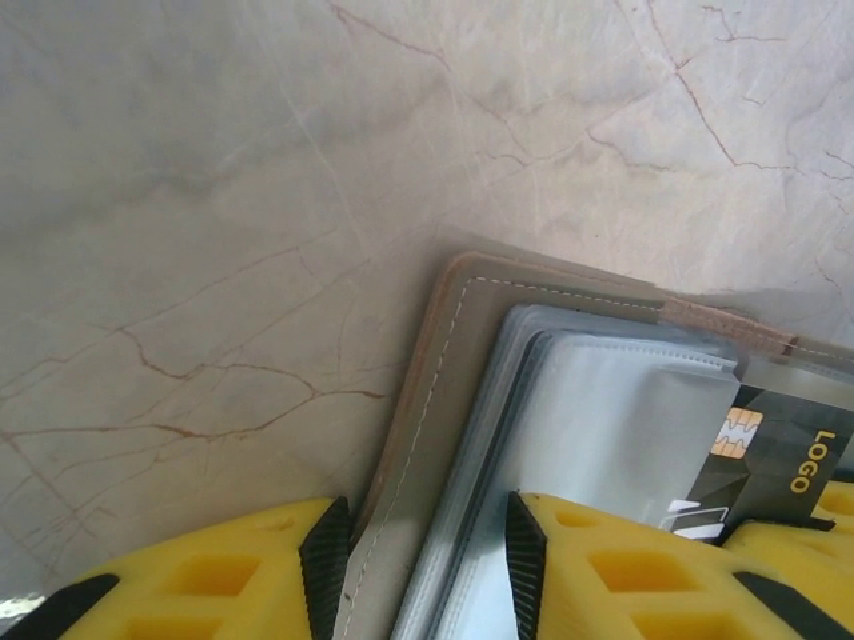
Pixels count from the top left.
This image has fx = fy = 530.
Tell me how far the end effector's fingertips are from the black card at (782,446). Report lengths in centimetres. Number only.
8.9
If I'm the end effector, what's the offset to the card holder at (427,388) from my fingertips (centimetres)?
right by 0.1 / up by 2.4 / forward by 0.5
